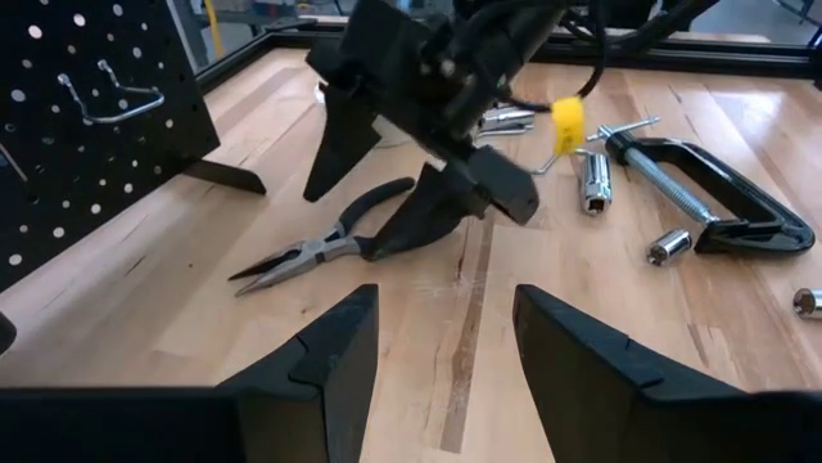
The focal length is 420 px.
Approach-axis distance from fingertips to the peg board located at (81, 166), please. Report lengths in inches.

6.3 inches more.

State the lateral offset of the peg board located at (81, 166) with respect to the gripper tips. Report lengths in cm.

Around 21.9 centimeters to the left.

